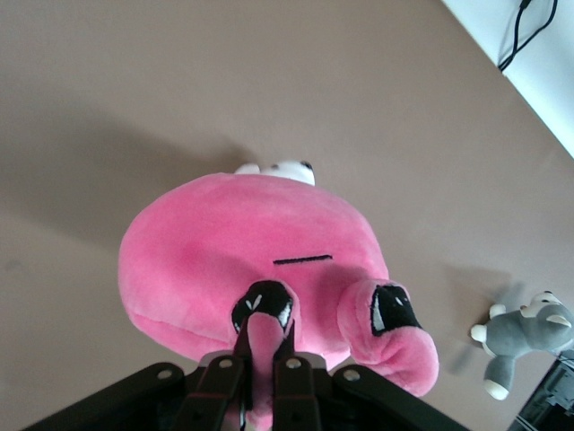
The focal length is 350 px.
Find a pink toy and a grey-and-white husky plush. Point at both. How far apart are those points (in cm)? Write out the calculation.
Pink toy: pixel (231, 247), depth ≈ 19.0 cm
Grey-and-white husky plush: pixel (539, 327), depth ≈ 74.4 cm
Offset in the image plane ≈ 61.1 cm
Depth offset = 74.4 - 19.0 = 55.4 cm
Distance = √(offset in the image plane² + depth offset²) = √(61.1² + 55.4²) = 82.5 cm
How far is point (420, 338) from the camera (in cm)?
15.4
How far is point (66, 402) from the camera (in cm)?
53.4
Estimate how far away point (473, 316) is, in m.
0.836
